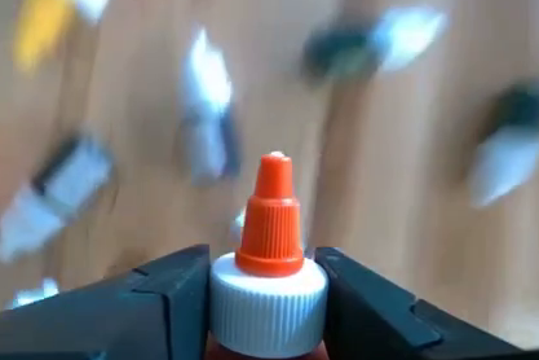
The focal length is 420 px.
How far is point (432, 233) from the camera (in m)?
0.17
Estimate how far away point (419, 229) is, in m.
0.17
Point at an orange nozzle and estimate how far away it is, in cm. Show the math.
Position in the image: (268, 222)
Opposite edges: (265, 275), (289, 157)
Apparent size = √((289 − 265)² + (275 − 157)²) = 120 px
True size ≈ 2.6 cm
Depth = focal length × true size / apparent size = 420 × 2.6 / 120 = 9.1 cm
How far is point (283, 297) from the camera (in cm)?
8.1
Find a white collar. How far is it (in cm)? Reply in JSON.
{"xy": [268, 317], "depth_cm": 8.2}
